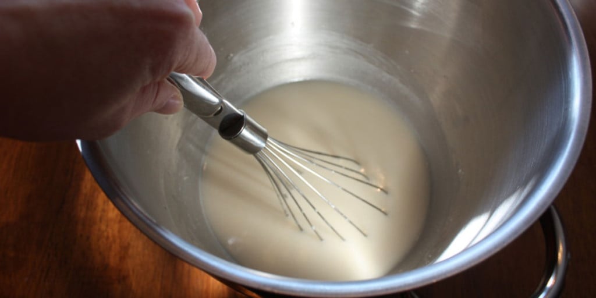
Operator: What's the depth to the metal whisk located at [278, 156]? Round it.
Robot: Somewhere near 35 cm.
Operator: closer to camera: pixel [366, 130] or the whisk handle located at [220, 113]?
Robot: That's the whisk handle located at [220, 113].
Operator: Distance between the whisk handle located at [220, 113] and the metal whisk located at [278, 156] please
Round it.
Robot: I'd say 8 cm.
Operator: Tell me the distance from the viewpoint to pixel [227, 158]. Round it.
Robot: The depth is 36 cm.
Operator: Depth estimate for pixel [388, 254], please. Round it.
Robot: 33 cm, roughly.
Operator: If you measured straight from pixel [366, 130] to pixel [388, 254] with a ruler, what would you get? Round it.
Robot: Around 8 cm.
